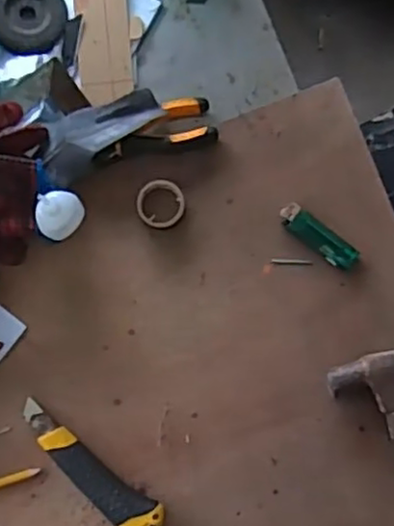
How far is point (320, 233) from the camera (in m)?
0.624
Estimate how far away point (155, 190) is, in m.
0.618
